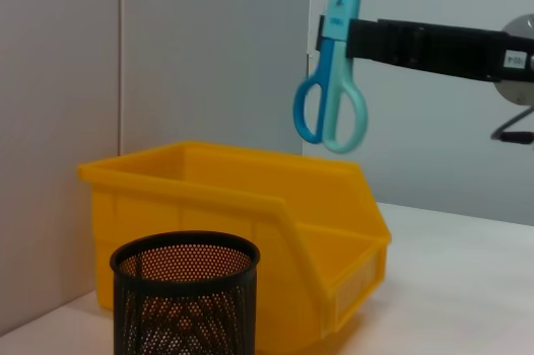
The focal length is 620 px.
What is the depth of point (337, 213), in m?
0.545
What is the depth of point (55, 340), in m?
0.461
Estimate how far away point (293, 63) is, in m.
0.889
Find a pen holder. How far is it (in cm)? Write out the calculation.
Pixel: (186, 284)
Endpoints: (114, 293), (255, 293)
Span in the image = 255 - 114 = 141 px
Real span: about 7.5 cm
Distance = focal length * real span / span in the image = 620 * 7.5 / 141 = 33.0 cm
